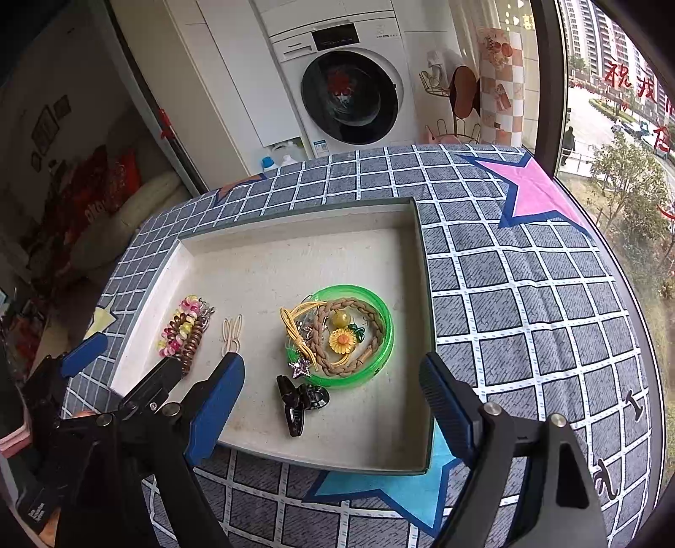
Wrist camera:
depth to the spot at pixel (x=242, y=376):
10.7cm
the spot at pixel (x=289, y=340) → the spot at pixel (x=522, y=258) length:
21.1cm
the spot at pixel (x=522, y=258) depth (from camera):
18.4cm
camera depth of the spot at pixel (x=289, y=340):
18.3cm
